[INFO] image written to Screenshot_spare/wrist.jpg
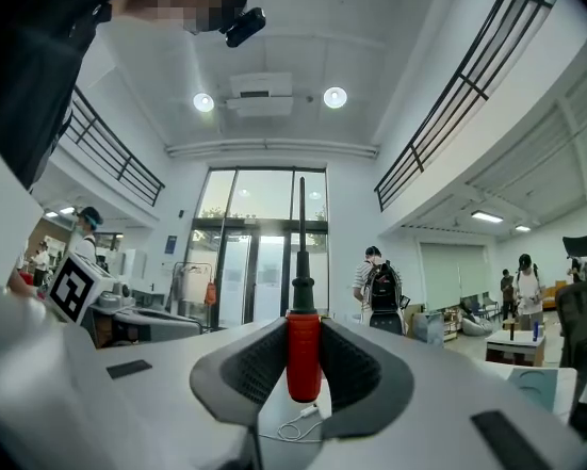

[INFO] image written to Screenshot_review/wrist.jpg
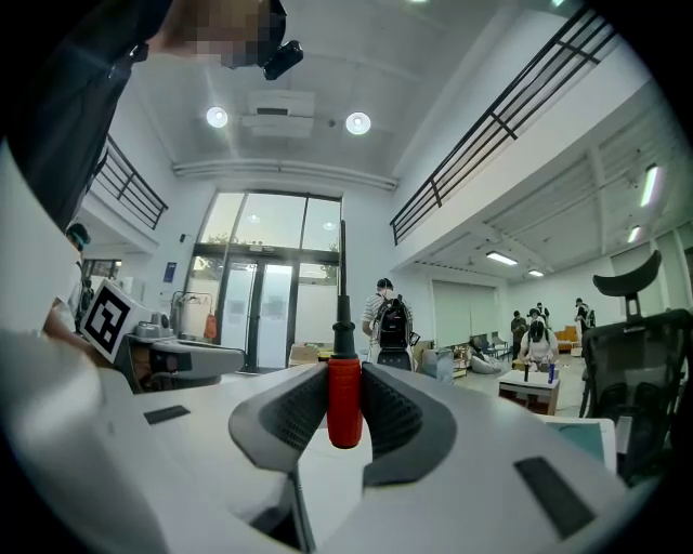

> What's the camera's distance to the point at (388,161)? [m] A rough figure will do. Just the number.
3.8
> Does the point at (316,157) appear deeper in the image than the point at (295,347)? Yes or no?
Yes.
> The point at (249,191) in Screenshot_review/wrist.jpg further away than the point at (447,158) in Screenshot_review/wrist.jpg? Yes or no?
Yes.
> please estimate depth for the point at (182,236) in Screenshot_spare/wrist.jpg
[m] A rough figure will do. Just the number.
3.6
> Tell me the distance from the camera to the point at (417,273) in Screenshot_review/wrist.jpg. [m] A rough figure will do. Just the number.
3.8
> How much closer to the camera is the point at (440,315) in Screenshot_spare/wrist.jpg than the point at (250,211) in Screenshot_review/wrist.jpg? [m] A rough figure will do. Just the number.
1.2
